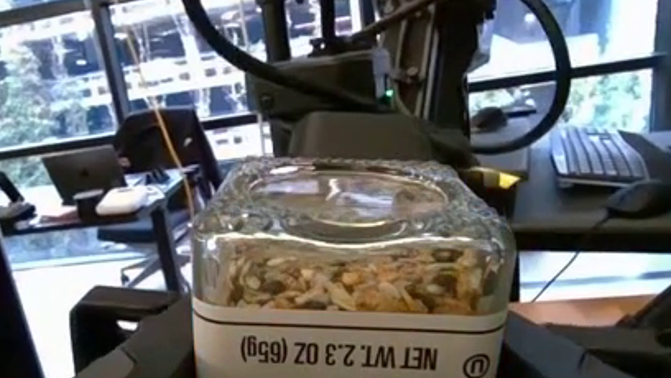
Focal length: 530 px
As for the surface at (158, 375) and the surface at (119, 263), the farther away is the surface at (119, 263).
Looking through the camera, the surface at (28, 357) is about 46.5 in away.
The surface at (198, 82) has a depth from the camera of 127.0 in.
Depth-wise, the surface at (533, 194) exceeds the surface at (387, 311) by 36.4 in.
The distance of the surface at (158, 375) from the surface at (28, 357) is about 54.4 in.
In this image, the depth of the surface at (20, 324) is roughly 45.6 in.
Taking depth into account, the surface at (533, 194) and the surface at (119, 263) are 120.4 in apart.
